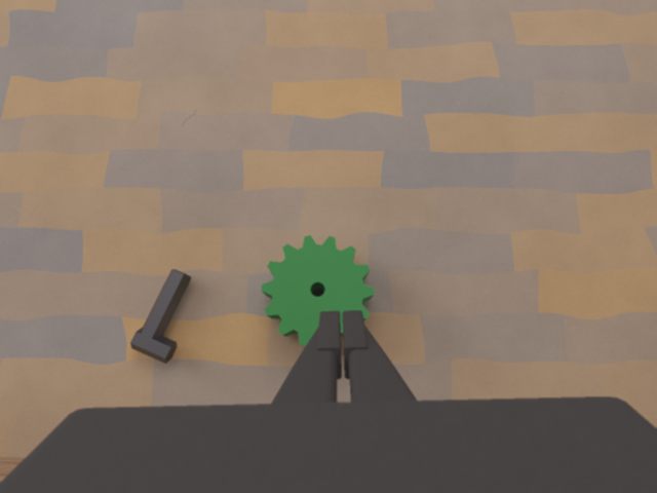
L/R of the hex key w.r.t. gripper: left
shift to point the gripper at the gear (cm; count right and down as positive): [-1.0, -1.0]
Hand cam up/down from the gripper axis for the surface at (x=46, y=142): up
the surface at (x=232, y=58) lateral displacement from the gripper axis (cm; positive means right): -5.3
